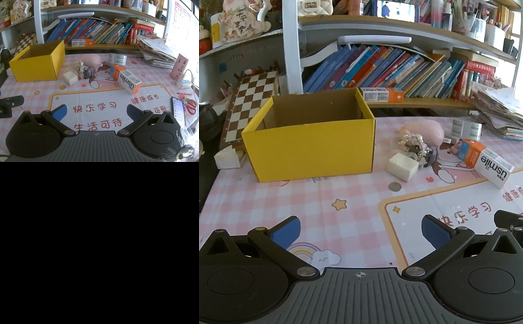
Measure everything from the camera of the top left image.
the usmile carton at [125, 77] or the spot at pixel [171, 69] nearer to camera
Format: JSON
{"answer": "usmile carton at [125, 77]"}

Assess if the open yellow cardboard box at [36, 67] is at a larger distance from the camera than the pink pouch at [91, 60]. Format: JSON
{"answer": false}

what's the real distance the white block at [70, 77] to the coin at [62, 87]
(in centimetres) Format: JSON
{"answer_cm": 4.9}

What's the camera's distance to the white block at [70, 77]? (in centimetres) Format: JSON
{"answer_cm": 34.7}

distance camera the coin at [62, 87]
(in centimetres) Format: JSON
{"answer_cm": 34.4}

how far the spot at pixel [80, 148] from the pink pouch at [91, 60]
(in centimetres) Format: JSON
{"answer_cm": 37.8}

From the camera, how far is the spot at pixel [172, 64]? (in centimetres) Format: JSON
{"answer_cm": 48.9}

